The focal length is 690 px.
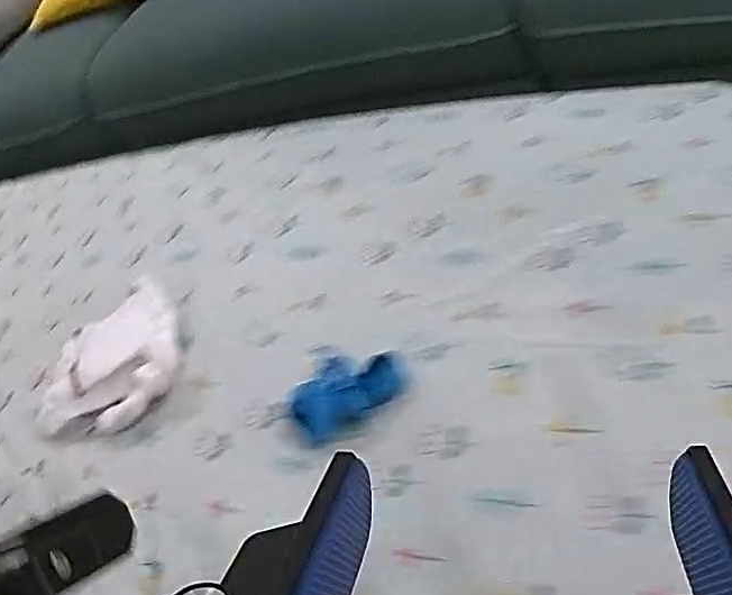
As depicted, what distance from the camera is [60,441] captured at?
37.6 centimetres

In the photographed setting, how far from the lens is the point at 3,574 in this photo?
11.3 centimetres

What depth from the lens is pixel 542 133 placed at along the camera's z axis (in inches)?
15.83

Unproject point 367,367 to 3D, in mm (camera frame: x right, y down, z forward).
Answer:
(0, 31, 307)

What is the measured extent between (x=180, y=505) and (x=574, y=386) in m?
0.191

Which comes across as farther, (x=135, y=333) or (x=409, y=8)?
(x=409, y=8)

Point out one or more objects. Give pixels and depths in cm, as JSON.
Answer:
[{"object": "crumpled white paper", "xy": [112, 368], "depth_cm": 35.9}, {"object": "patterned tablecloth", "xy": [629, 239], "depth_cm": 32.1}, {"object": "blue scrap", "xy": [345, 396], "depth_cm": 30.0}]

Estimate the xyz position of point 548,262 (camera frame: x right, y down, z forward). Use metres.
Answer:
(0.088, -0.017, 0.330)

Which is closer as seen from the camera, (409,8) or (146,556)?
(146,556)

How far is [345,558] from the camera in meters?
0.108

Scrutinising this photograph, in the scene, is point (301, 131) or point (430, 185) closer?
point (430, 185)

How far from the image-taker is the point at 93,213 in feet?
1.769

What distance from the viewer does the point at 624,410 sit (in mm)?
263

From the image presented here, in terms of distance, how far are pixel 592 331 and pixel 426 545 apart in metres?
0.118

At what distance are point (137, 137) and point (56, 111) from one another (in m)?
0.183

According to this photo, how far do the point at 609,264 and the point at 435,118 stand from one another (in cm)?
18.4

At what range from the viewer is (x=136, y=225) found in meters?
0.501

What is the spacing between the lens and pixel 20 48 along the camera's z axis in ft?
3.890
